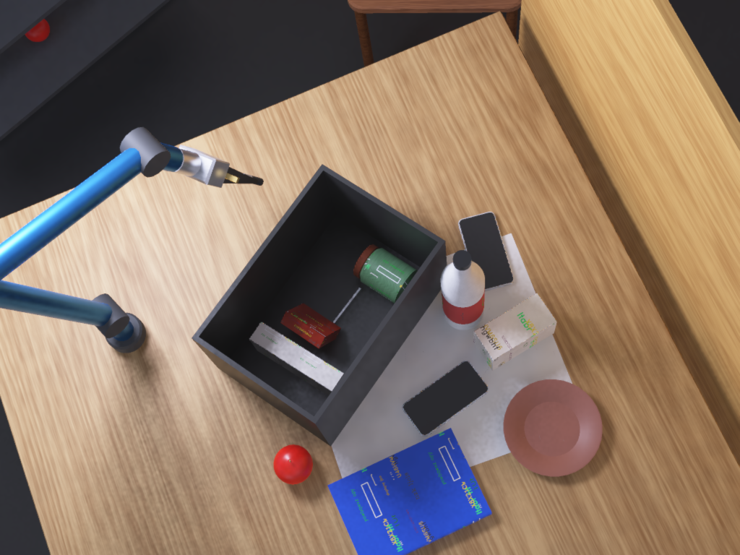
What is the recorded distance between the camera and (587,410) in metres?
2.093

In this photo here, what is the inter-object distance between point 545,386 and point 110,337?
785 millimetres

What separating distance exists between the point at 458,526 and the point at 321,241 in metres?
0.595

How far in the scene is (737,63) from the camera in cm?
326.4

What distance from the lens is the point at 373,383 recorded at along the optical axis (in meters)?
2.145

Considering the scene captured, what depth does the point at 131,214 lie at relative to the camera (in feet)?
7.539

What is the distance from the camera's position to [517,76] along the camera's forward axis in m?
2.320

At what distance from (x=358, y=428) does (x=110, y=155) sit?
5.038ft

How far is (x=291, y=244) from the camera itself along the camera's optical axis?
2.128 metres

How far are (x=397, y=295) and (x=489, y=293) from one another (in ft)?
0.596

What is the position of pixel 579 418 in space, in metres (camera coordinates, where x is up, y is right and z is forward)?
(-0.251, 0.374, 2.098)

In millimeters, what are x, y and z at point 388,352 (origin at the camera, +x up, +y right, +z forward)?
(-134, 33, 2102)

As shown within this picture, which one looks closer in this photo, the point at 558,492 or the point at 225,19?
the point at 558,492

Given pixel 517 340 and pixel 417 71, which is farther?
pixel 417 71

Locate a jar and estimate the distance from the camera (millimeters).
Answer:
(384, 272), 2137 millimeters

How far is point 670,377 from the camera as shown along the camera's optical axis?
211.2 centimetres

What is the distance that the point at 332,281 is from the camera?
2.218 meters

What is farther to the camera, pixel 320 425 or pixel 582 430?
pixel 582 430
